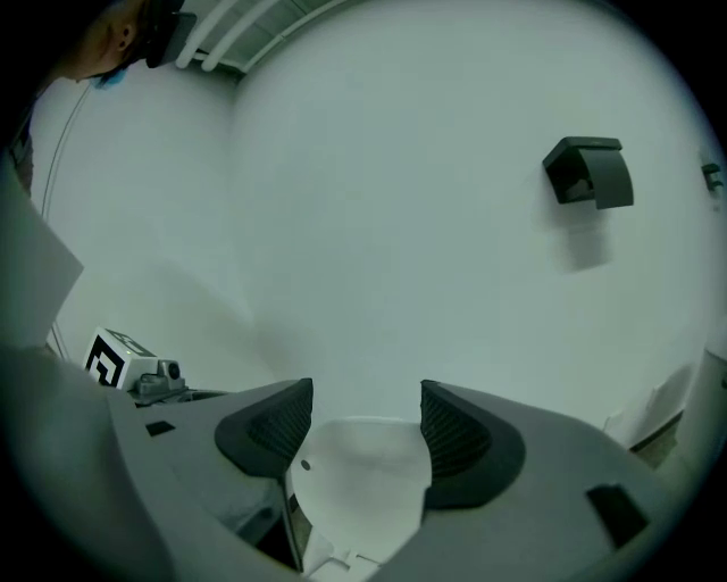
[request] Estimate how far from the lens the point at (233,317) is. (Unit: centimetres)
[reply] 59.8cm
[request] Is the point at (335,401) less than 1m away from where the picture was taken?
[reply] yes
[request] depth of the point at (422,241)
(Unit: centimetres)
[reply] 34.4cm
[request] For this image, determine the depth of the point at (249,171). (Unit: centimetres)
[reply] 55.1cm
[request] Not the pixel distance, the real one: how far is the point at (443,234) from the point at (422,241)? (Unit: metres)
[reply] 0.047m
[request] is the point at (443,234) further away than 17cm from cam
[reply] yes
